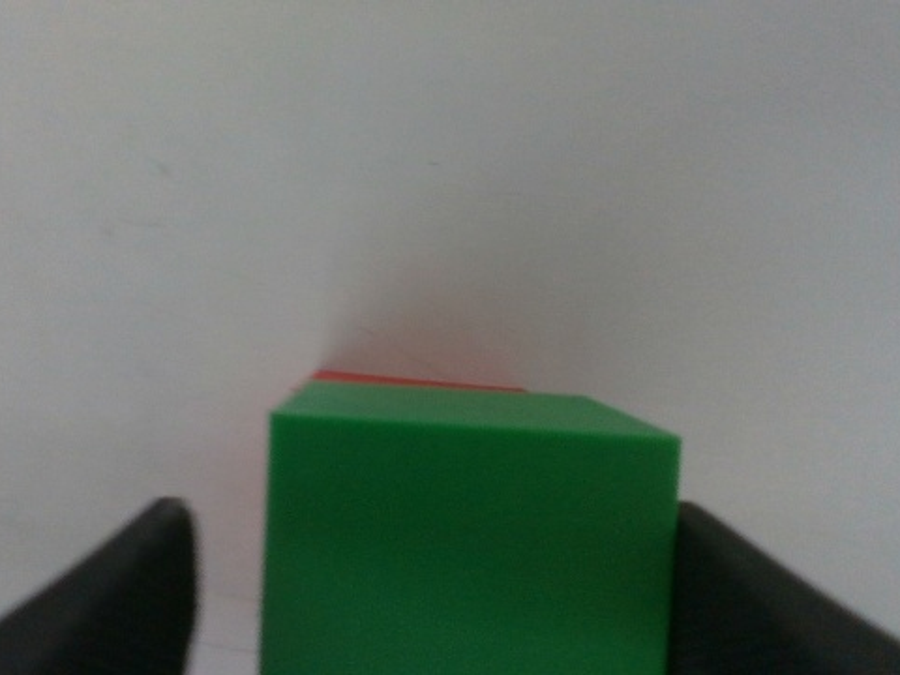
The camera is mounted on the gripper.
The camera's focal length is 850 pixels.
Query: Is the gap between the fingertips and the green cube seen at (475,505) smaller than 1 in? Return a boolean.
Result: true
